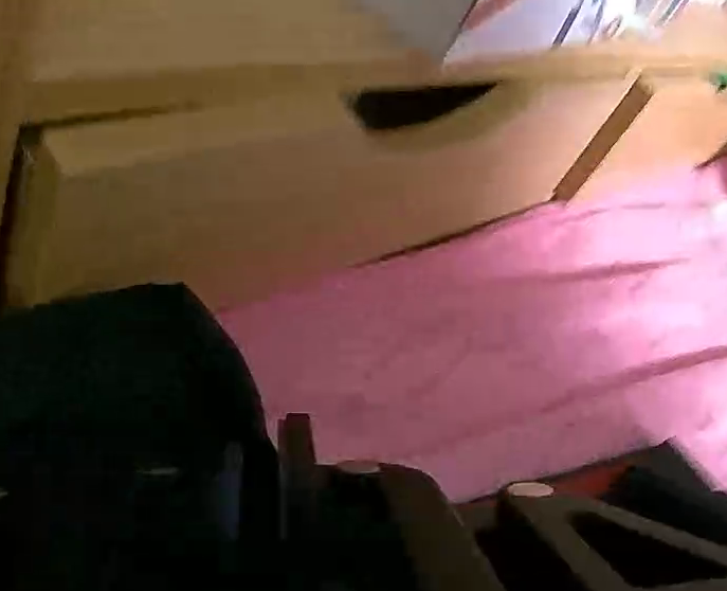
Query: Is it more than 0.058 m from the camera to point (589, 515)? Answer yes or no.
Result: Yes.
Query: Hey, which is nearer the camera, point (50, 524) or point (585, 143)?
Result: Going with point (50, 524).
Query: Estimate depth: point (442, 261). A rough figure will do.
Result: Around 0.23 m.
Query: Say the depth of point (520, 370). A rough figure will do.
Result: It's 0.22 m away.
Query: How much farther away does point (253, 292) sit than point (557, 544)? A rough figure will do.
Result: Roughly 0.12 m farther from the camera.
